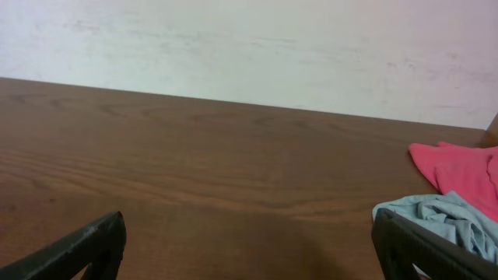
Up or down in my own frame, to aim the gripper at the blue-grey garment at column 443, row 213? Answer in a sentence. For pointing at the blue-grey garment at column 443, row 213, the required vertical shift in the end effector's frame is down.
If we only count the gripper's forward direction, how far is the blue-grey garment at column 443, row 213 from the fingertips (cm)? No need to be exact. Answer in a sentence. Along the tool axis, the blue-grey garment sits beyond the tool tip by 16cm.
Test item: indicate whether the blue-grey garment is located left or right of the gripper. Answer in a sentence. Relative to my fingers, the blue-grey garment is on my right.
